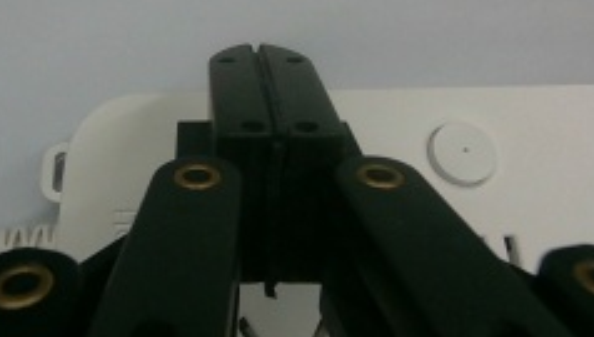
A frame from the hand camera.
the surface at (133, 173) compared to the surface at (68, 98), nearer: The surface at (133, 173).
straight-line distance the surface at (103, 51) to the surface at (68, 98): 1.8 centimeters.
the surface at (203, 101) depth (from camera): 11.9 centimeters.
